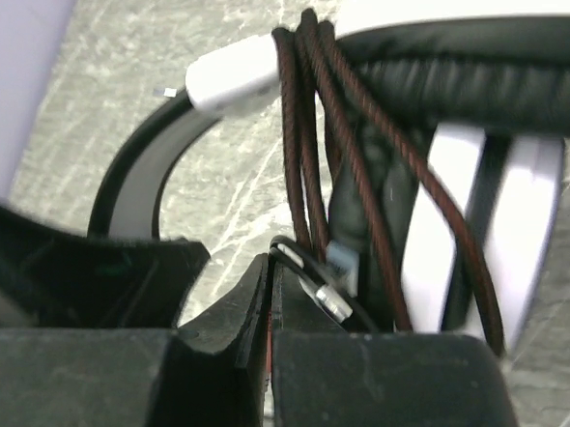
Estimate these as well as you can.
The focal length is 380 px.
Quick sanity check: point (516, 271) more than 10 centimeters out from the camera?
No.

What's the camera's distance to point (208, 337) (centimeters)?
It's about 7.3 centimeters away.

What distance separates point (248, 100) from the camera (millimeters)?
The camera is 120 millimeters from point (248, 100).

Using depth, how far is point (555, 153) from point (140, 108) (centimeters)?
The distance is about 44.0 centimeters.

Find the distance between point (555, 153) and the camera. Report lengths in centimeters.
Maybe 8.2 centimeters.

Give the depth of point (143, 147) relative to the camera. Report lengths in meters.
Around 0.141 meters.

